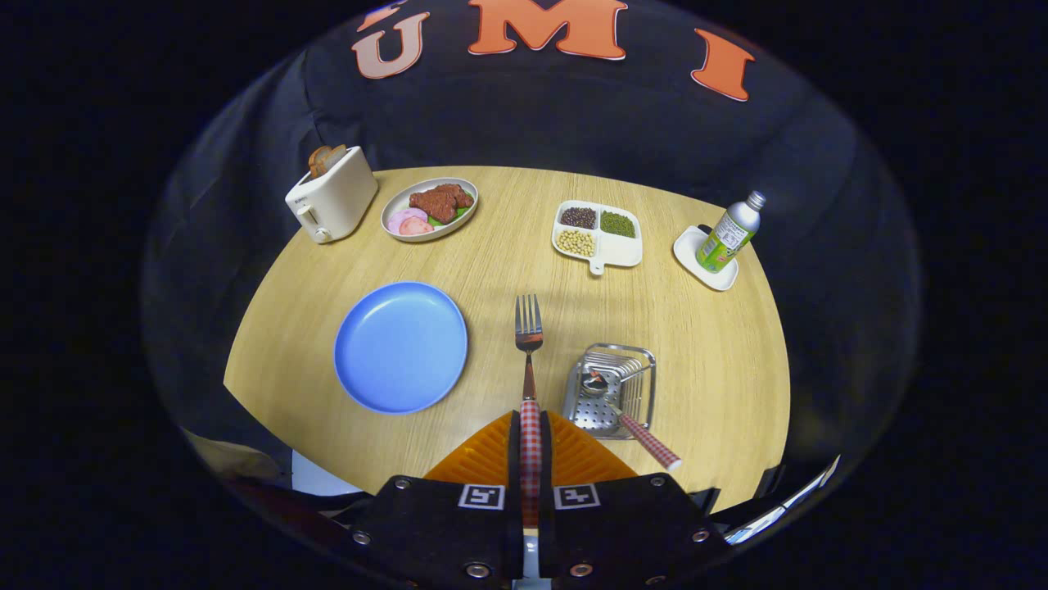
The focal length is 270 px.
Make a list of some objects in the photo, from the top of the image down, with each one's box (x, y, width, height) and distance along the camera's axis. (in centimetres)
1. white toaster: [285, 146, 92, 97], 36.2 cm
2. plate of food: [381, 177, 98, 65], 44.3 cm
3. green bottle: [696, 191, 70, 83], 27.7 cm
4. white divided tray: [551, 200, 92, 75], 39.7 cm
5. plate of food: [551, 200, 92, 75], 40.9 cm
6. small white tray: [673, 226, 66, 65], 41.3 cm
7. blue plate: [334, 282, 134, 133], 32.4 cm
8. metal wire basket: [563, 343, 93, 96], 30.6 cm

